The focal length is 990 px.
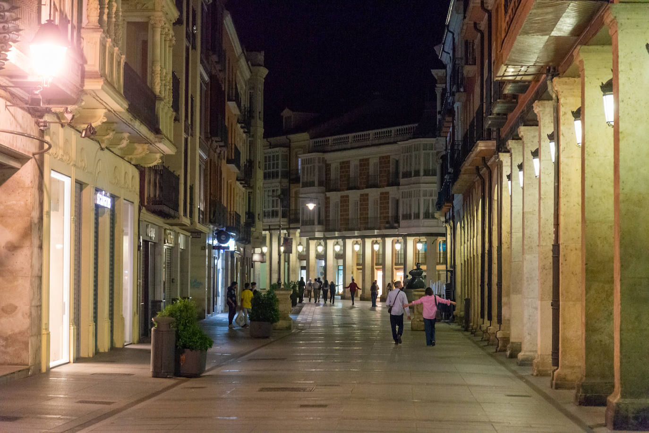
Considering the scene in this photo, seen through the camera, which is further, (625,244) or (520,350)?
(520,350)

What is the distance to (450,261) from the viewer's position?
157 ft

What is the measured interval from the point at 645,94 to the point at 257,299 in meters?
17.7

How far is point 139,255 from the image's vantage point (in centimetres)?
2586

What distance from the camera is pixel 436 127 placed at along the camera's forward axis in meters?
73.0

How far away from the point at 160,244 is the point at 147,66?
6.71 meters

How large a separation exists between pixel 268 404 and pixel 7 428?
3.45m

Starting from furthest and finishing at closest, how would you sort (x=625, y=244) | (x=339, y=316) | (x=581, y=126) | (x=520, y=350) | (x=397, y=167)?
(x=397, y=167), (x=339, y=316), (x=520, y=350), (x=581, y=126), (x=625, y=244)

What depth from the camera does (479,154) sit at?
27.0 meters

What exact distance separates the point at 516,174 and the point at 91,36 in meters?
9.94

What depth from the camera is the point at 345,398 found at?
13.3m

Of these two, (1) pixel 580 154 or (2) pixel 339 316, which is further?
(2) pixel 339 316

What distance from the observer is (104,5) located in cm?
1769

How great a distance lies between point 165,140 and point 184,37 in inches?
376

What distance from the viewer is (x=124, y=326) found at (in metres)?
23.1

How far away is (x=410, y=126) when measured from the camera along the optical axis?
77.4 m

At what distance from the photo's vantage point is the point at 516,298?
73.7 feet

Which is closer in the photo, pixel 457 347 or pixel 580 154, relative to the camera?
pixel 580 154

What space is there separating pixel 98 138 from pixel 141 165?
14.6ft

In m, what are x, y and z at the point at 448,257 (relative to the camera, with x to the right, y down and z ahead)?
(6.21, 2.04, 49.72)

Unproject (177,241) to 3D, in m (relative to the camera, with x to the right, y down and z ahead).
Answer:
(-4.99, 0.85, 33.69)

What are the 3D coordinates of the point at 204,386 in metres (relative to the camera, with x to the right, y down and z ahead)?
(-1.81, 2.56, 14.92)

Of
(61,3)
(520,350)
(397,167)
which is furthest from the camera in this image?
(397,167)
